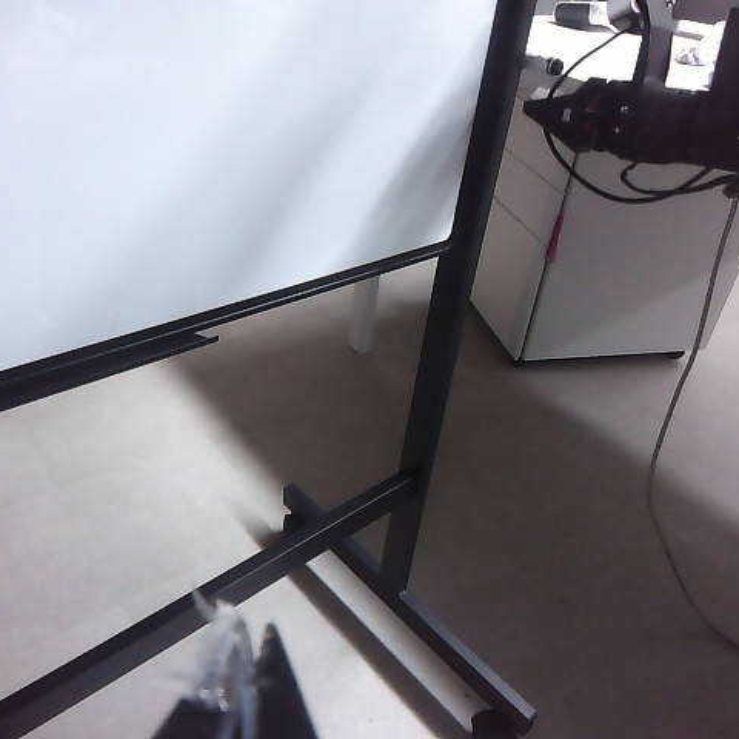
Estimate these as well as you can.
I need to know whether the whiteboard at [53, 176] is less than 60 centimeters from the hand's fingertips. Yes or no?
yes
